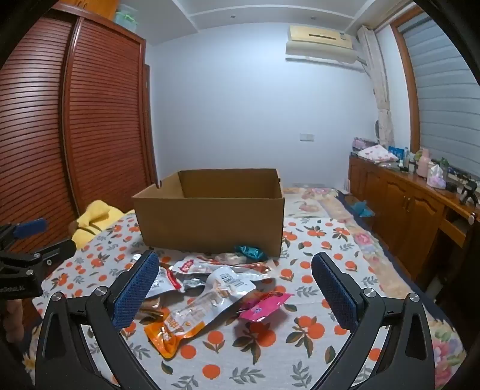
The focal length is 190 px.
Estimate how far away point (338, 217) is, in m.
1.00
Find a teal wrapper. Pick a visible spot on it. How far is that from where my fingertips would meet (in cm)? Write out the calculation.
Where the fingertips would meet: pixel (236, 249), depth ~ 12.9 cm
Teal wrapper: pixel (252, 252), depth ~ 32.5 cm
Forward = object depth - fingertip depth = 32.5 - 12.9 = 19.6 cm
Right of the fingertips ~ 3.0 cm
Down from the fingertips ~ 6.1 cm
Straight-line distance = sqrt(forward**2 + right**2 + down**2) = sqrt(19.6**2 + 3.0**2 + 6.1**2) = 20.7 cm
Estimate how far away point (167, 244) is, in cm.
37.5
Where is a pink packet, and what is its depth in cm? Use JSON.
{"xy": [274, 299], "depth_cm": 20.1}
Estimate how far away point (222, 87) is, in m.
1.91
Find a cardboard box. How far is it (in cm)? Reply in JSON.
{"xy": [200, 210], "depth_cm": 32.6}
